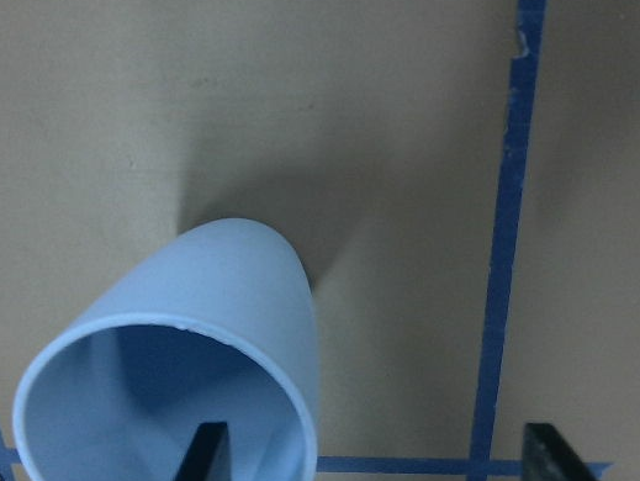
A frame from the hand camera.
> Give me the range from the camera to the point at (52, 75).
Options: 10.2 cm | 4.9 cm | 21.3 cm
21.3 cm
> Give me the range from the camera to the point at (625, 287).
Options: 41.3 cm | 23.4 cm
23.4 cm
> Give me the range from the camera to the point at (596, 418).
Options: 13.7 cm | 3.8 cm | 7.2 cm | 26.2 cm
26.2 cm
